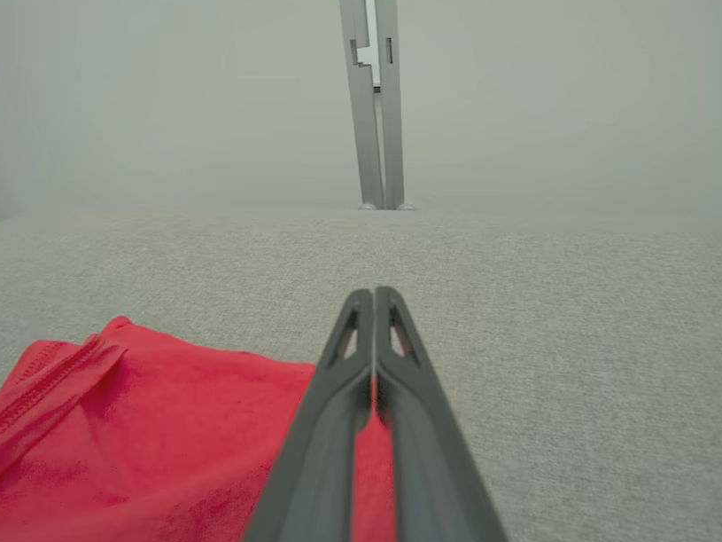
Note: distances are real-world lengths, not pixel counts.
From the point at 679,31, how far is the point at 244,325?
645 millimetres

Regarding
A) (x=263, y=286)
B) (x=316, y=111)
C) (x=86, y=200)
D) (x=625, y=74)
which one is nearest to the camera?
(x=263, y=286)

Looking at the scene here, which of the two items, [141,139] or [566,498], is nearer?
[566,498]

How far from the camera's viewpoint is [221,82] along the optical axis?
0.736 metres

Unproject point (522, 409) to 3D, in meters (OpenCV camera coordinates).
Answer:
(0.082, 0.070, 0.224)

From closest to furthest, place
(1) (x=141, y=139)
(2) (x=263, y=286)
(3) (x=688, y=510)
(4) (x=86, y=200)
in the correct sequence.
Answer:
(3) (x=688, y=510) → (2) (x=263, y=286) → (1) (x=141, y=139) → (4) (x=86, y=200)

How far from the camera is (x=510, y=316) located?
0.283m

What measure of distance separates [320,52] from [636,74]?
45.1 centimetres

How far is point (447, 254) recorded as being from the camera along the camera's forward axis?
1.170ft

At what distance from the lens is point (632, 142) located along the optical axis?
24.85 inches

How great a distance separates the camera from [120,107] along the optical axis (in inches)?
31.88

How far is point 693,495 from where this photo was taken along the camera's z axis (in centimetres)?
18.3

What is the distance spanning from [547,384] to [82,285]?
368 mm

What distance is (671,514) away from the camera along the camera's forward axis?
0.177 metres

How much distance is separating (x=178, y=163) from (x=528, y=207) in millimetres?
654

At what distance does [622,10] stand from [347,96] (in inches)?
15.37

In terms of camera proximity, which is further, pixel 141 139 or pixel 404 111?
pixel 141 139

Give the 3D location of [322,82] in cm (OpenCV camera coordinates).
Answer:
(-6.4, -30.1, 69.4)

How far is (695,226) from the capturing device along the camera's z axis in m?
0.377

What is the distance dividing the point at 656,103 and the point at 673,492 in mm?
592

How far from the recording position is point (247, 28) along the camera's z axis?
675mm

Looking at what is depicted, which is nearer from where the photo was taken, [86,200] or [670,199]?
[670,199]

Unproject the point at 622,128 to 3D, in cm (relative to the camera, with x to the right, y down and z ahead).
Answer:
(37.4, -20.5, 62.4)
